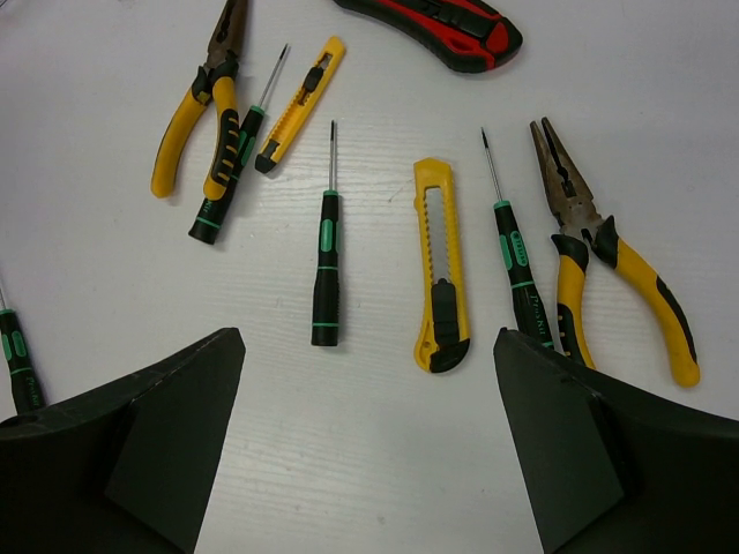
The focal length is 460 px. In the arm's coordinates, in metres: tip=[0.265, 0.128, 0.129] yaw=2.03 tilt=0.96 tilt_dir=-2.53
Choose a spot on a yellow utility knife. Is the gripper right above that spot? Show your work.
Yellow utility knife: at (442, 345)
Going straight down, the gripper lands at: (416, 328)
Gap right in the picture ~ 0.016 m
Gap up in the picture ~ -0.010 m
Picture right, in the arm's axes = (cos(yaw), sin(yaw)) = (cos(2.03), sin(2.03)) = (-0.443, 0.896)
Picture up, in the arm's axes = (-sin(yaw), cos(yaw)) = (-0.896, -0.443)
Move = gap right * picture right + gap up * picture up = 0.016 * (-0.443, 0.896) + (-0.010) * (-0.896, -0.443) = (0.002, 0.019) m
New position = tip + move = (0.265, 0.128) + (0.002, 0.019) = (0.267, 0.147) m
Length of the move = sqrt(0.002**2 + 0.019**2) = 0.019 m
Lined up (within 0.02 m)? 0.019 < 0.02, so yes
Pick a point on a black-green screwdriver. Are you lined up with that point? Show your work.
Black-green screwdriver: at (24, 383)
Going straight down, the gripper lands at: (416, 328)
Gap right in the picture ~ -0.282 m
Gap up in the picture ~ -0.041 m
Picture right, in the arm's axes = (cos(yaw), sin(yaw)) = (cos(2.03), sin(2.03)) = (-0.443, 0.896)
Picture up, in the arm's axes = (-sin(yaw), cos(yaw)) = (-0.896, -0.443)
Move = gap right * picture right + gap up * picture up = -0.282 * (-0.443, 0.896) + (-0.041) * (-0.896, -0.443) = (0.162, -0.235) m
New position = tip + move = (0.265, 0.128) + (0.162, -0.235) = (0.427, -0.107) m
Length of the move = sqrt(0.162**2 + (-0.235)**2) = 0.285 m
Lined up (within 0.02 m)? 0.285 >= 0.02, so no
